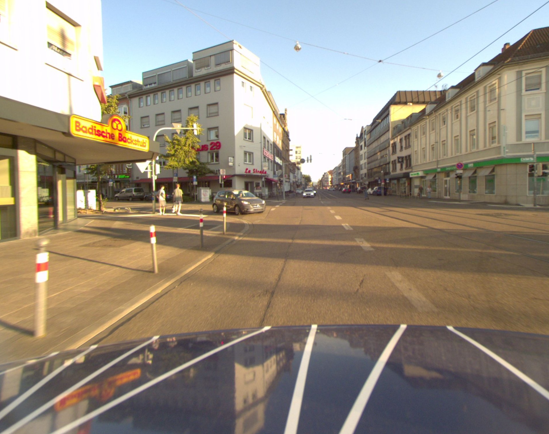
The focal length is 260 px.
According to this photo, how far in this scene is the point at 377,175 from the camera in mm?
54354

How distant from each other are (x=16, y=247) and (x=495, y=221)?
15879 millimetres

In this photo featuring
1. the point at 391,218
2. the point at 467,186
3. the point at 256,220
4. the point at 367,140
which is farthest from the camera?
the point at 367,140

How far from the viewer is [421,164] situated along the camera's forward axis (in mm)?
34670

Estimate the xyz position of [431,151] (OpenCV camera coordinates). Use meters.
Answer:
(20.88, -8.58, 31.57)

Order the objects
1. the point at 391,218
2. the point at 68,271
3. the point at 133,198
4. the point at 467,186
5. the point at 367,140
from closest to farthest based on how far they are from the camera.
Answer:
1. the point at 68,271
2. the point at 391,218
3. the point at 467,186
4. the point at 133,198
5. the point at 367,140

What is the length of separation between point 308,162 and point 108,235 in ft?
96.1

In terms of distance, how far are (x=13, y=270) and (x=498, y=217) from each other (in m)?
16.4

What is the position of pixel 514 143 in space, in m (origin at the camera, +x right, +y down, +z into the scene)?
(19.08, -5.73, 17.73)

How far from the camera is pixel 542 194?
1733cm

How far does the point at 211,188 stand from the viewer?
35909 mm

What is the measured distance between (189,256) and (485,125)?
87.5ft

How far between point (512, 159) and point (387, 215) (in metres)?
14.0

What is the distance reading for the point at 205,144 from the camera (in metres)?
35.6

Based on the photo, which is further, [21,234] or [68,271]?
[21,234]

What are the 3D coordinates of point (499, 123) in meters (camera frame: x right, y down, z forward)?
(18.80, -7.73, 18.69)

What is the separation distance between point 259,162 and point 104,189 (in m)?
28.5

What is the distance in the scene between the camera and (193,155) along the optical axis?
3262 cm

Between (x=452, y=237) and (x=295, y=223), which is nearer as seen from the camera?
(x=452, y=237)

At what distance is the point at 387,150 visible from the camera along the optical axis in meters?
52.0

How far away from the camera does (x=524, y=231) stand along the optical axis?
762 centimetres

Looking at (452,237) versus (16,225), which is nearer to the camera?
(452,237)

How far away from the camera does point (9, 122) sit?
5806 mm
